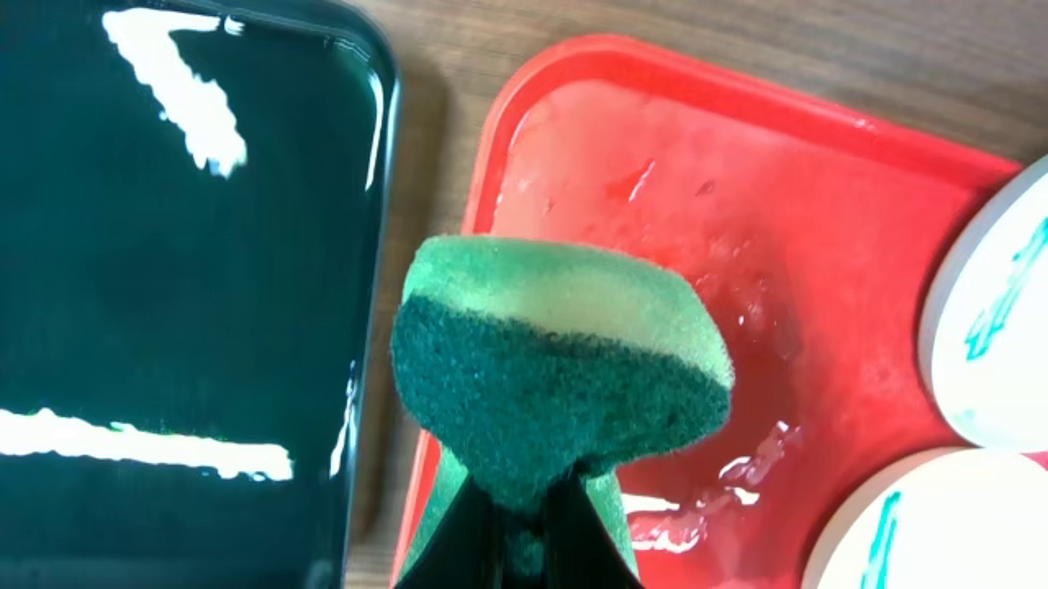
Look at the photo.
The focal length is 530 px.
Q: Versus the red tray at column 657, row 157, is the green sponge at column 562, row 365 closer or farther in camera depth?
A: closer
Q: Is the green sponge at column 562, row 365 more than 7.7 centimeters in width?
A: nope
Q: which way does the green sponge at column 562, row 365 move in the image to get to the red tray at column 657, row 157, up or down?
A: up
